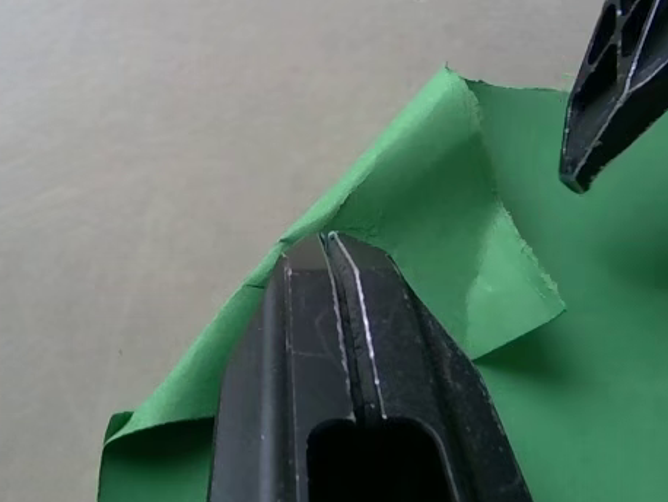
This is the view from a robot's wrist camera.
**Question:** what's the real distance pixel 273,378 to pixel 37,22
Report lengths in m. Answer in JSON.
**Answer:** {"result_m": 0.130}

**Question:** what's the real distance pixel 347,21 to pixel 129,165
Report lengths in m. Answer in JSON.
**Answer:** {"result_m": 0.071}

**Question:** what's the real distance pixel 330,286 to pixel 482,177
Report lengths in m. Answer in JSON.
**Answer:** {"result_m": 0.051}

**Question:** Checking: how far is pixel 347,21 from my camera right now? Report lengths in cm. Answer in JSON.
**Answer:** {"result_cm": 14.9}

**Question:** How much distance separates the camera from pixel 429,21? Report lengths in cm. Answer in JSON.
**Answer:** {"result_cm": 15.1}

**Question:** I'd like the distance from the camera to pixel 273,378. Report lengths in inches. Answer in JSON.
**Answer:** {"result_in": 2.5}

